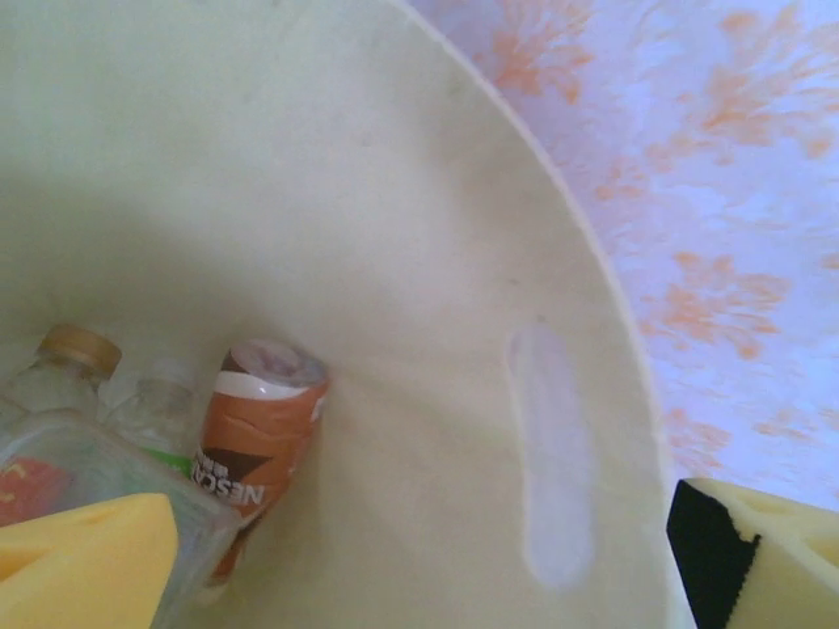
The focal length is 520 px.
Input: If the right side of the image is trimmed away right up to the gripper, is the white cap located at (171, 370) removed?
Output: no
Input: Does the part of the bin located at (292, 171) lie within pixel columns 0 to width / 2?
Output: yes
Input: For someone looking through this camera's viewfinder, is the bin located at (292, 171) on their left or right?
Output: left
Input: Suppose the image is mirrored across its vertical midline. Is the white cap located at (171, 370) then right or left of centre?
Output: right
